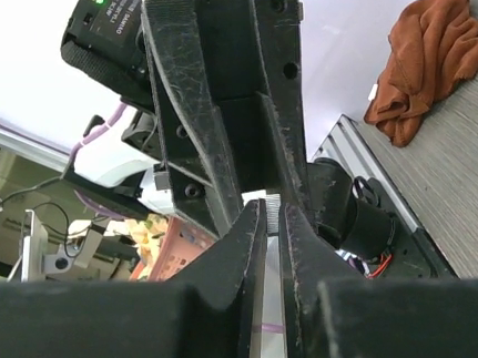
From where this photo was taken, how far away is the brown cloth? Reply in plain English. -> 526 mm from the camera.
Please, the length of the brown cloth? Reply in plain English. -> It measures roughly 208 mm.
